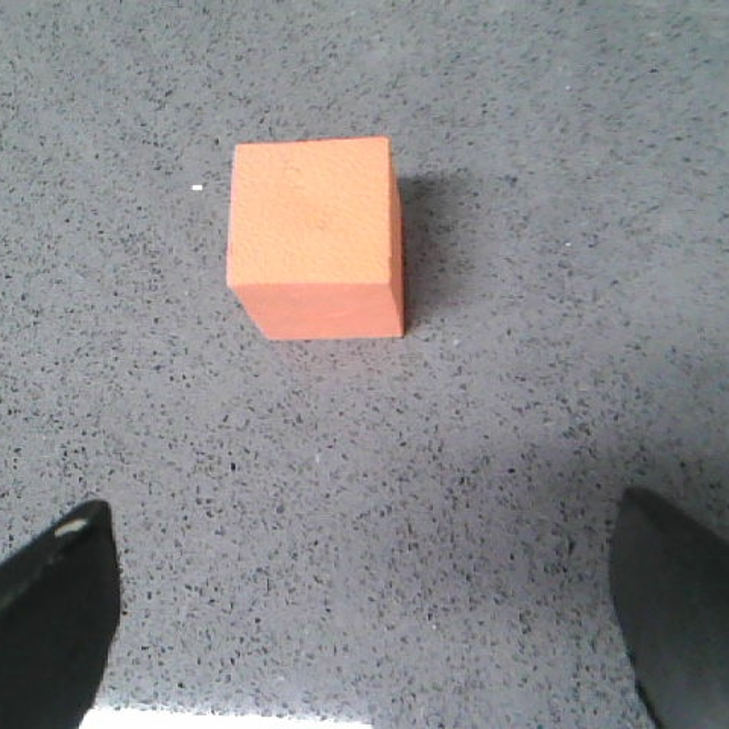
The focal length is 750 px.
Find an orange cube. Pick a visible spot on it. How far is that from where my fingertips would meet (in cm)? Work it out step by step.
Where the fingertips would meet: at (381, 552), depth ≈ 11.7 cm
Orange cube: at (315, 265), depth ≈ 26.9 cm
Ahead = object depth - fingertip depth = 26.9 - 11.7 = 15.2 cm
Right of the fingertips ≈ -2.0 cm
Down from the fingertips ≈ -6.1 cm
Total distance = √(ahead² + right² + down²) = √(15.2² + (-2.0)² + (-6.1)²) = 16.5 cm
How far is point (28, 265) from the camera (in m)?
0.354
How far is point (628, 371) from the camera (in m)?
0.308
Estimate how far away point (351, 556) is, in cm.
29.7
